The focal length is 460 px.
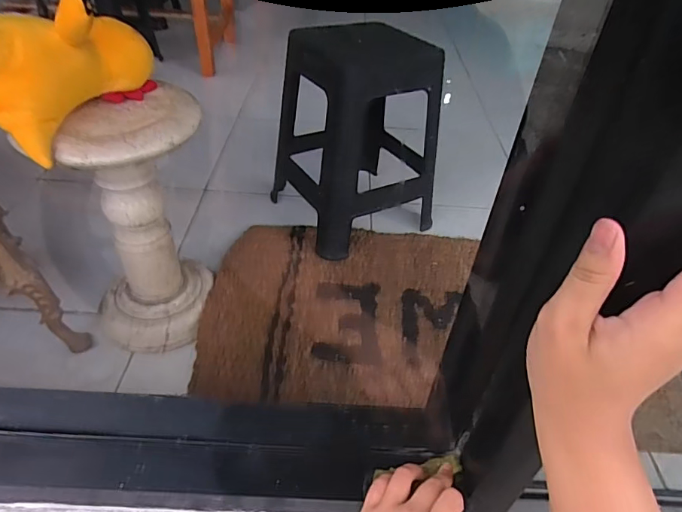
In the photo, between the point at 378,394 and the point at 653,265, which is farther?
the point at 378,394

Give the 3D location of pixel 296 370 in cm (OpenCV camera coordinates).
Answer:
(-8.8, 22.9, 92.4)

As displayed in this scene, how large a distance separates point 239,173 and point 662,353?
1.38 m

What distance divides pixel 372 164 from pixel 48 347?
994 mm

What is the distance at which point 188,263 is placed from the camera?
108.4cm

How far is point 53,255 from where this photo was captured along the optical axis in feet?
3.10

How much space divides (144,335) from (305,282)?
370 mm

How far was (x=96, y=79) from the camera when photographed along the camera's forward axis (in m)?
0.71

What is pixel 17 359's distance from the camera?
1044mm

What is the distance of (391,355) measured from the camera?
0.96 metres

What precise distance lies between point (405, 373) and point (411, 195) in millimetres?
477

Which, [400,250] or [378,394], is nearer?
[378,394]

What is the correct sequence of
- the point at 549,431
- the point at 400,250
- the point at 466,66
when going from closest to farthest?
the point at 549,431 < the point at 466,66 < the point at 400,250

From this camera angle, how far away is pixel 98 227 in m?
0.98

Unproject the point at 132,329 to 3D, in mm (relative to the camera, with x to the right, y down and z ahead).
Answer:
(-425, 149, 943)

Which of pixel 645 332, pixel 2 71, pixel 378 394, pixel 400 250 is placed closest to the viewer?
pixel 645 332

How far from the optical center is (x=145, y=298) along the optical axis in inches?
37.41

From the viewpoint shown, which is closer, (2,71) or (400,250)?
(2,71)

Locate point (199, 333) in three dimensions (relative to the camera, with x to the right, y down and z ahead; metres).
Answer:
(-0.292, 0.160, 0.959)

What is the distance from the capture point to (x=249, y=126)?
167.0cm

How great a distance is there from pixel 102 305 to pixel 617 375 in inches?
40.48

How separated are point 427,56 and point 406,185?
1.001 feet

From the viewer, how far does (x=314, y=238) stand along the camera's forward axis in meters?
1.24
